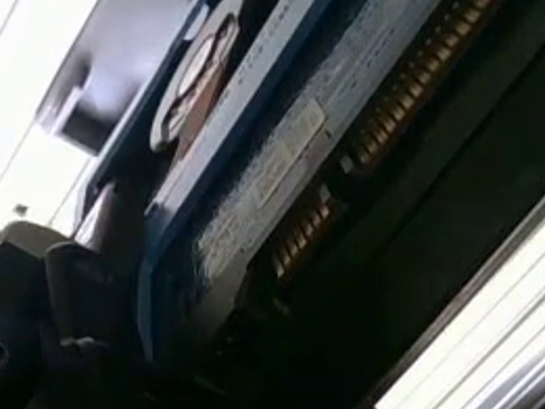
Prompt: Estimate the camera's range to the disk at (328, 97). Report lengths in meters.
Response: 0.114 meters.

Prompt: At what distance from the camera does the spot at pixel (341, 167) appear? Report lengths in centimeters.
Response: 10.5 centimeters.

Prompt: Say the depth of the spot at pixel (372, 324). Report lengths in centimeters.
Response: 10.6 centimeters.

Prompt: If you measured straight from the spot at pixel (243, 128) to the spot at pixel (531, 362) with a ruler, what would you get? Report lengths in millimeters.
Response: 498 millimeters.

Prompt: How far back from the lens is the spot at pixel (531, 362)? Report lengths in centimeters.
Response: 58.2 centimeters.

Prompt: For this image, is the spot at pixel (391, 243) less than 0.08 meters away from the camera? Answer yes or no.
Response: No.

